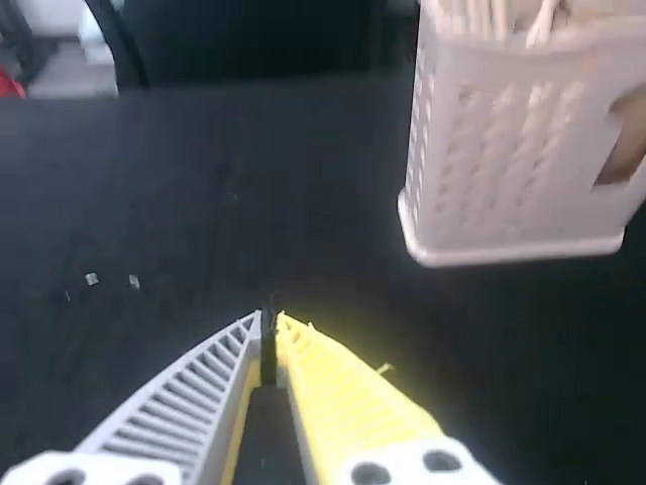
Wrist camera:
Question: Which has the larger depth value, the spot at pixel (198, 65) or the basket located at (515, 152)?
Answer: spot at pixel (198, 65)

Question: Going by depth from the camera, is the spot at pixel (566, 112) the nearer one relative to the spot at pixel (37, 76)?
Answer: Yes.

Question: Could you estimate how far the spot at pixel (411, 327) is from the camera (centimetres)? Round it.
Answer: 28

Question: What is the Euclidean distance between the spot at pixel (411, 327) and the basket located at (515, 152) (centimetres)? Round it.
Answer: 12

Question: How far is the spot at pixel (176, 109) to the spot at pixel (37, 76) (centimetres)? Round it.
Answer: 163

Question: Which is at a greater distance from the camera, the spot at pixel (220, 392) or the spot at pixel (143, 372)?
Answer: spot at pixel (143, 372)

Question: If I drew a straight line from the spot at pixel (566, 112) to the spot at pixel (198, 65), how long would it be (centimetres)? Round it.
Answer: 51

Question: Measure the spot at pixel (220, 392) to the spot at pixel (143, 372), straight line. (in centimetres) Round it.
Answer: 21

